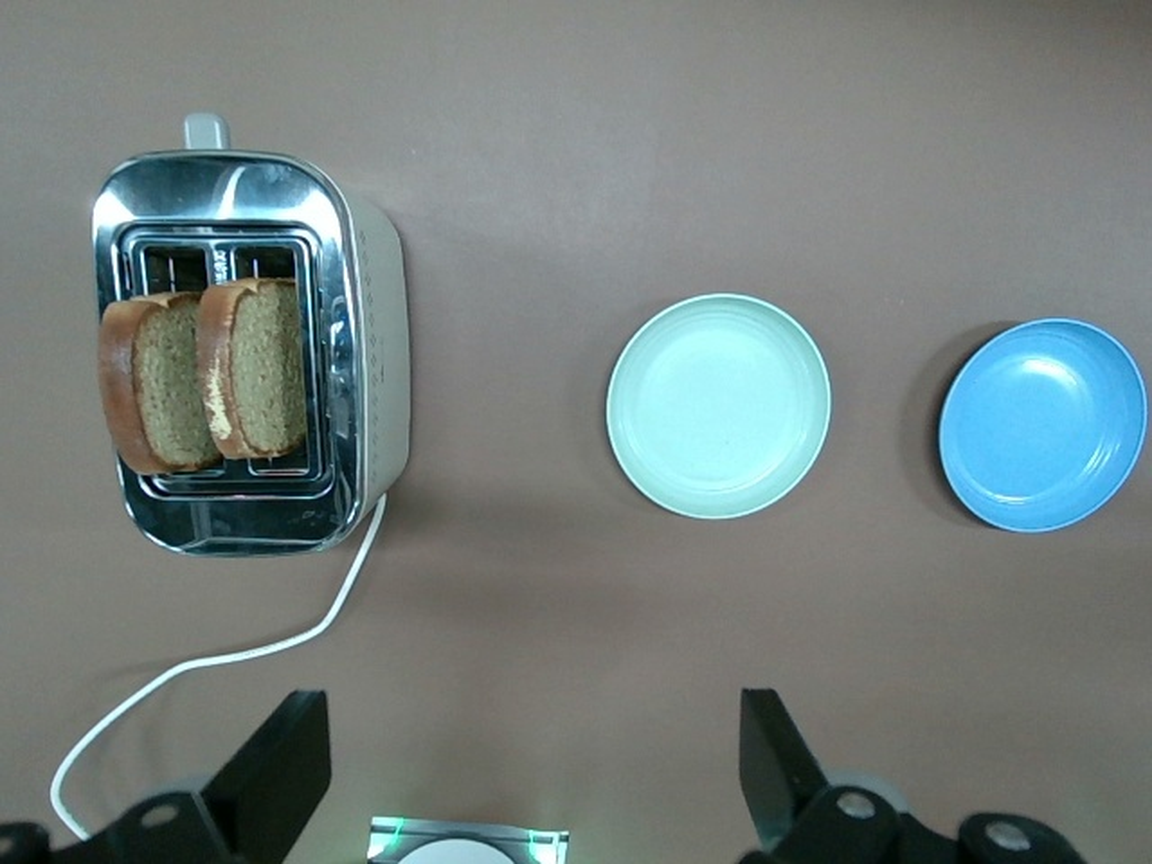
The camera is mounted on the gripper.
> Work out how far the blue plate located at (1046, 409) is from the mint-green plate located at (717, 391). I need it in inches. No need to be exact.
It's about 12 inches.
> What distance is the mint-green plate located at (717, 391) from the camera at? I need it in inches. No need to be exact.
Depth: 25 inches.
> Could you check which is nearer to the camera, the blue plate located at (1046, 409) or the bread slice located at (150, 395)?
The bread slice, it seems.
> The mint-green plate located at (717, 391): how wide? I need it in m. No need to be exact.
Maybe 0.20 metres.
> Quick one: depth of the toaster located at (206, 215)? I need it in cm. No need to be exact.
Its depth is about 40 centimetres.
